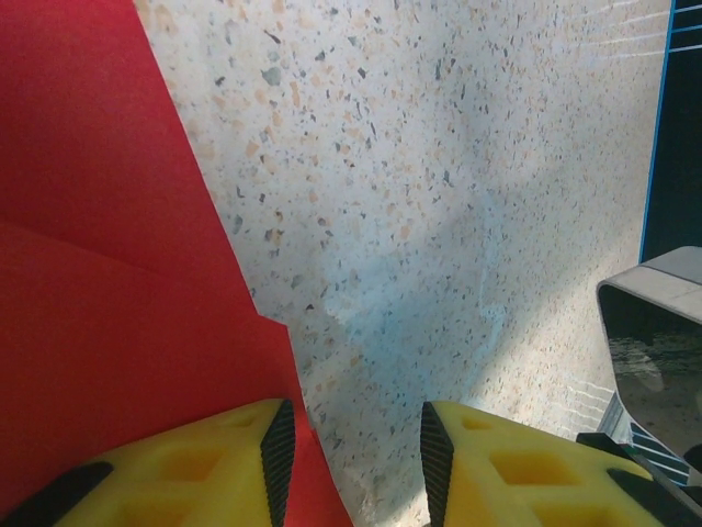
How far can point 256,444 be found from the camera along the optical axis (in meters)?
0.069

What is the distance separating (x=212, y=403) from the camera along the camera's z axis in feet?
0.258

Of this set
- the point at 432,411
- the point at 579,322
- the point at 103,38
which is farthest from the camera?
the point at 579,322

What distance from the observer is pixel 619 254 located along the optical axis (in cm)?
37.1

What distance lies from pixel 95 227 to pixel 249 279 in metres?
0.032

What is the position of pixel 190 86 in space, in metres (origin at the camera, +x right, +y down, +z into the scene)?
(-0.028, -0.030, 0.073)

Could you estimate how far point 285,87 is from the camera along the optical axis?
0.087m

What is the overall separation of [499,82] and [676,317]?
110 mm

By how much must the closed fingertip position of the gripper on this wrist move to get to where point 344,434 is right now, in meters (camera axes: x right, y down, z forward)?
(-0.003, 0.014, 0.026)

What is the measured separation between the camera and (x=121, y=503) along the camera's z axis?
0.055 metres

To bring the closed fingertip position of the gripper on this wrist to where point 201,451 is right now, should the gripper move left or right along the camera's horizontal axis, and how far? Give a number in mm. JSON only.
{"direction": "left", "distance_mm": 26}

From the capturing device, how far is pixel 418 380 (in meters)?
0.145

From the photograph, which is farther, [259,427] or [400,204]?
[400,204]

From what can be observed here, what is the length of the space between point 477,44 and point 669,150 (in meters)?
0.463

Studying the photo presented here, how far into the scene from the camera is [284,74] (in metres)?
0.087

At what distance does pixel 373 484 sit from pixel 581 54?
22.9cm

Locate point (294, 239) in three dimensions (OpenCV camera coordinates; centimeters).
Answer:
(-1.3, -0.5, 9.5)

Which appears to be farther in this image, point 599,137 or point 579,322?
point 579,322

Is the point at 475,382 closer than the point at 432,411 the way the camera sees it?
No

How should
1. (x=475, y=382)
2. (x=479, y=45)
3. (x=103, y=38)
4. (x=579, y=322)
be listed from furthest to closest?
(x=579, y=322)
(x=475, y=382)
(x=479, y=45)
(x=103, y=38)

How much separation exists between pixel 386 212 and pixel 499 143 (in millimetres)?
73

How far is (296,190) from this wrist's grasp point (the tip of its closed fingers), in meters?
0.052

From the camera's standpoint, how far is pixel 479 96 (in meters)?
0.148

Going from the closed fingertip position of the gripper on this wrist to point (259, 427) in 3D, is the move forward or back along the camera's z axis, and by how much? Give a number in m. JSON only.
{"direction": "back", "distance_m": 0.019}

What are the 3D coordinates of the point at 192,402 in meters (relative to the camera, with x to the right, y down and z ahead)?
(-0.028, 0.025, 0.075)

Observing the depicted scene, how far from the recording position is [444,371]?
0.520 ft
